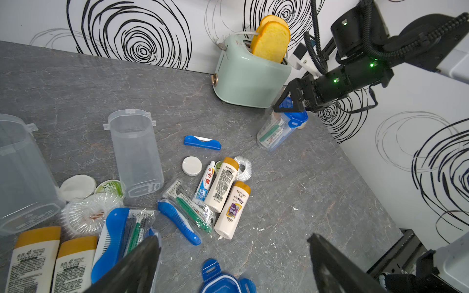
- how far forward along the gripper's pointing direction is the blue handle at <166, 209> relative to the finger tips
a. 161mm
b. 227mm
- a
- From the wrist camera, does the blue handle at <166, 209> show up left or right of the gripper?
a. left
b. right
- a
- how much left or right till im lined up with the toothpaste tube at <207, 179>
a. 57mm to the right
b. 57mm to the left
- b
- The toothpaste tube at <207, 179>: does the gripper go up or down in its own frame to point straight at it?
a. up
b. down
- b
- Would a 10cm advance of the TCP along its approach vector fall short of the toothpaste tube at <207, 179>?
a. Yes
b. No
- a
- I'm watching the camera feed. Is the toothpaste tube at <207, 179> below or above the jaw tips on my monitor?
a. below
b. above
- b
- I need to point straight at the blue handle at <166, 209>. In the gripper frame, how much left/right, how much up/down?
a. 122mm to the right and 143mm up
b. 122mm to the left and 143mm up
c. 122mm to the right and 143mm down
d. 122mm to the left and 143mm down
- d
